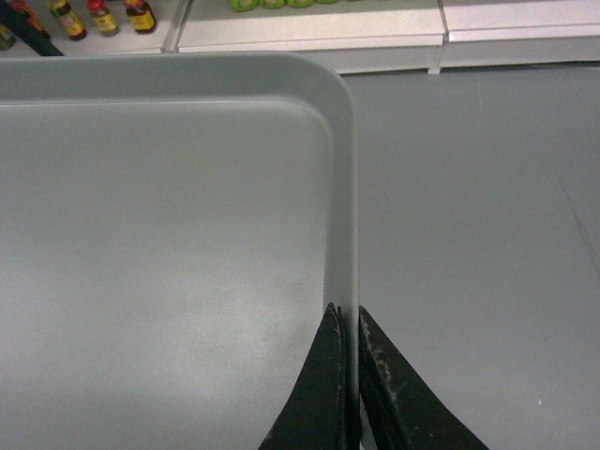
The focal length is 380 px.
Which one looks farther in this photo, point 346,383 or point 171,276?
point 171,276

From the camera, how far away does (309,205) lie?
123 mm

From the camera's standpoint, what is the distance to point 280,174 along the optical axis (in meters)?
0.13

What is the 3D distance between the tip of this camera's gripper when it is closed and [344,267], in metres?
0.01

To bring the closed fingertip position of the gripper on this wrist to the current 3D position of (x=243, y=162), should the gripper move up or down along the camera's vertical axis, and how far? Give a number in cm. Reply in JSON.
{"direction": "up", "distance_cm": 4.7}

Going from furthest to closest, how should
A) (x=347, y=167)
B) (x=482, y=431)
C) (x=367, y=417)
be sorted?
1. (x=482, y=431)
2. (x=347, y=167)
3. (x=367, y=417)

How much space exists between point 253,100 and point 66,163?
7.5 centimetres

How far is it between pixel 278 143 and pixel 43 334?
0.10 meters

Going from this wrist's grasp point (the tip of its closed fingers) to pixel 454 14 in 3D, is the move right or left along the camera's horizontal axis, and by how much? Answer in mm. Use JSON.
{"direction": "right", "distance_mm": 471}

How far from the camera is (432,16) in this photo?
4.009 feet

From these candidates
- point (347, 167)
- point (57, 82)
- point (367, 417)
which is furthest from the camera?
point (57, 82)

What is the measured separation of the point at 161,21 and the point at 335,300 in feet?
5.19

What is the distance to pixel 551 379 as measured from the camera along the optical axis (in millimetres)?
819

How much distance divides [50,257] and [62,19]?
1568 mm

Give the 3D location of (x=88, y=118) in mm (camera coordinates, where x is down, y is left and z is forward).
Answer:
(-45, 88, 150)

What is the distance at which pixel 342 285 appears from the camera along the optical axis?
3.53 inches

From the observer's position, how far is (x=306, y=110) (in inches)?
5.57

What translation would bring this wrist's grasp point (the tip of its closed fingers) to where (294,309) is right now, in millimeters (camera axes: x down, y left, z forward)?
(0, 12, 5)

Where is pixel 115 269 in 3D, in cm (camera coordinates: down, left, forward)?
(1.2, 6.0, 11.7)

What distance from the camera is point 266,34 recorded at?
1257mm

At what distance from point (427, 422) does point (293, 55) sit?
0.380ft

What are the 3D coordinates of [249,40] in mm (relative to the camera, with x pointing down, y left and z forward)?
(-635, 190, 1247)

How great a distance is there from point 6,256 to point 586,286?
1118mm

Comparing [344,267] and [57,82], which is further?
[57,82]

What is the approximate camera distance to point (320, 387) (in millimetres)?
69

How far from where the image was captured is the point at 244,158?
0.447 ft
